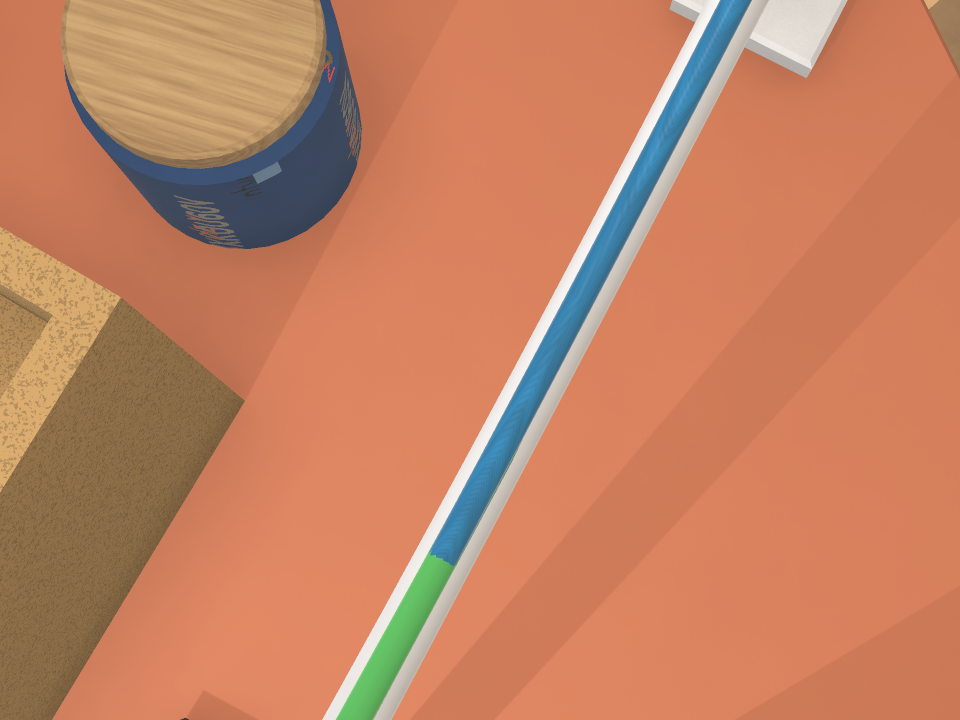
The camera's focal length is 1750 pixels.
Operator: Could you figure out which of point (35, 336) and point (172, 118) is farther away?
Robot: point (35, 336)
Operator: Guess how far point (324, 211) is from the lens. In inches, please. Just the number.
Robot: 25.0
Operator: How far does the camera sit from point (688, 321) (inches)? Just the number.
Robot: 25.3
